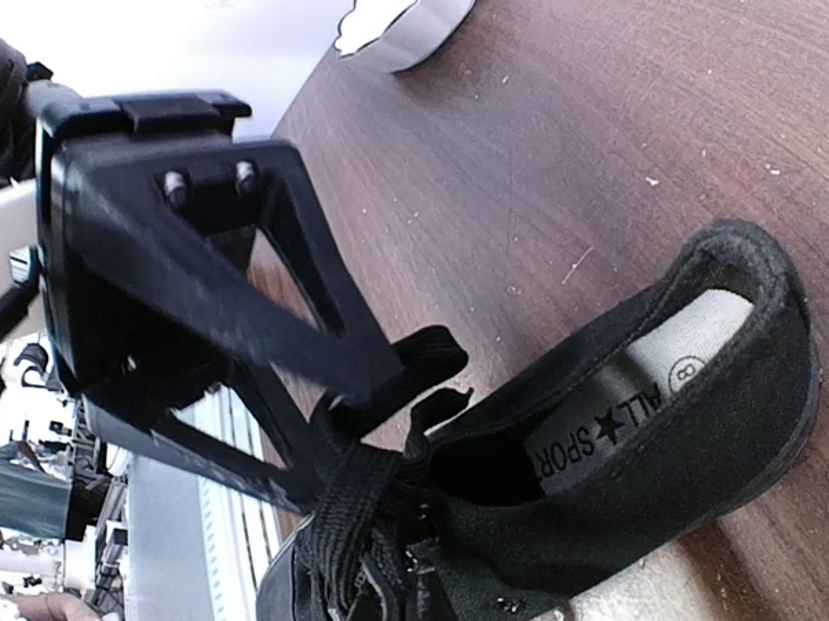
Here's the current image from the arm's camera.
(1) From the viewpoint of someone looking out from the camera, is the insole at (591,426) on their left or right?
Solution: Right.
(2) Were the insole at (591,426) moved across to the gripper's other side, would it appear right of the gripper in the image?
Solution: No.
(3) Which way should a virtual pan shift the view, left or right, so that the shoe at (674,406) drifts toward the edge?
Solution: Left.
